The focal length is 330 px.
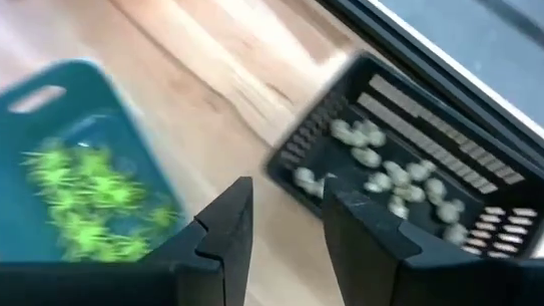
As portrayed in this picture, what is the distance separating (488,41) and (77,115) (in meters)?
1.362

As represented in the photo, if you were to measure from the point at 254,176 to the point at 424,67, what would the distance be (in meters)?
0.160

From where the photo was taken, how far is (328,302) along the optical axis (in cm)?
23.3

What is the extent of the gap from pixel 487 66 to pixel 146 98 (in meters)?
1.249

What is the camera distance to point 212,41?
28.7 cm

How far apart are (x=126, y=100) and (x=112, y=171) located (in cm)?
6.3

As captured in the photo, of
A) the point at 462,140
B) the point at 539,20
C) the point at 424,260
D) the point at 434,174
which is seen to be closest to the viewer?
the point at 424,260

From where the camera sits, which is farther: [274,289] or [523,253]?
[274,289]

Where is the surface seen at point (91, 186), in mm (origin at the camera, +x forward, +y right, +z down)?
(240, -135, 25)

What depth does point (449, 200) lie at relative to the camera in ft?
0.806

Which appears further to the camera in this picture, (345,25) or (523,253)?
(345,25)

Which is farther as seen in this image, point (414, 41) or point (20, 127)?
point (414, 41)

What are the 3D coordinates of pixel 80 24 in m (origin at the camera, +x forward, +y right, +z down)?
(0.290, -0.176, -0.118)

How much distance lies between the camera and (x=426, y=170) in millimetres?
246

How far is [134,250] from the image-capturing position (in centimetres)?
23.0

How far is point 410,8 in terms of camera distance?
1213mm

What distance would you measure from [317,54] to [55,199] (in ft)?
0.782

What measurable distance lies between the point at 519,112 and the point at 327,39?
0.543ft

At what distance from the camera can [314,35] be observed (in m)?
0.289

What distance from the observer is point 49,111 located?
0.236 meters

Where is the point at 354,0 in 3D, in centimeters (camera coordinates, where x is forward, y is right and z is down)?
(28.1, 7.1, -13.2)

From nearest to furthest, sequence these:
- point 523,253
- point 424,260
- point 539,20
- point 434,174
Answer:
point 424,260, point 523,253, point 434,174, point 539,20

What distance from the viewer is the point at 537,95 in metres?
1.114
